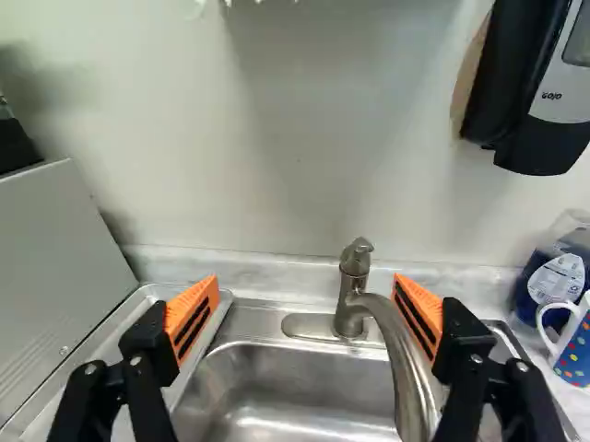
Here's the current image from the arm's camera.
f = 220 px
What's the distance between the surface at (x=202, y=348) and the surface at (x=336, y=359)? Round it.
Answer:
23 centimeters.
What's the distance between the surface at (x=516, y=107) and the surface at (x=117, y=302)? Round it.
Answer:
67 centimeters.
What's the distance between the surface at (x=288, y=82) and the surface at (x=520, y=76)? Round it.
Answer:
27 centimeters.
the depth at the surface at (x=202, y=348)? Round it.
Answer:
36 centimeters.
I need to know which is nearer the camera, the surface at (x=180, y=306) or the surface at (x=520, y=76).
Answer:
The surface at (x=180, y=306).
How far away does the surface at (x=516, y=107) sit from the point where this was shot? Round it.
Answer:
23 centimeters.
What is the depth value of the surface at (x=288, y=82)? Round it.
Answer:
30 centimeters.
